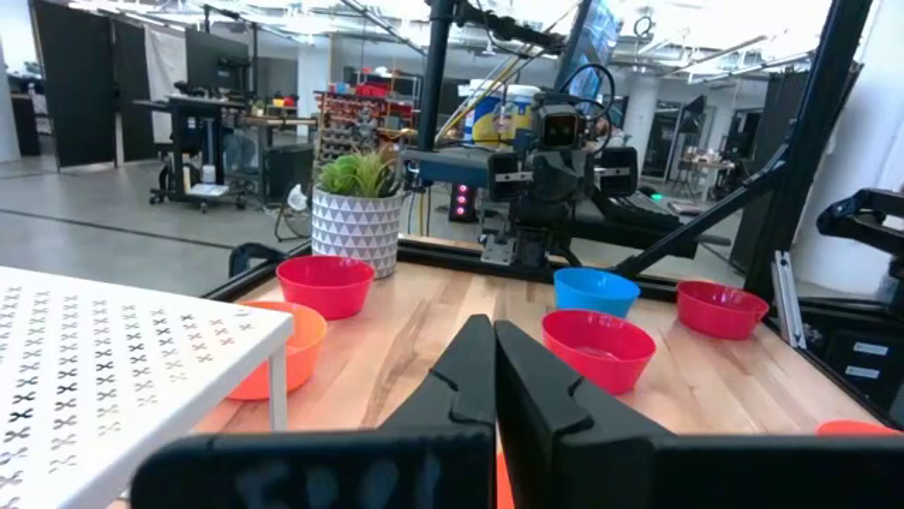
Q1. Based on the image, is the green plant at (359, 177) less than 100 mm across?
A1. Yes.

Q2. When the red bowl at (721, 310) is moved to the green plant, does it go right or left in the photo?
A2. Left.

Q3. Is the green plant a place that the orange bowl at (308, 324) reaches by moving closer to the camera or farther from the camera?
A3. Farther.

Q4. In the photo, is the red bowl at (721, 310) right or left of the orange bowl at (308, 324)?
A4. Right.

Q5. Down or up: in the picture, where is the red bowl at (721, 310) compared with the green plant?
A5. Down.

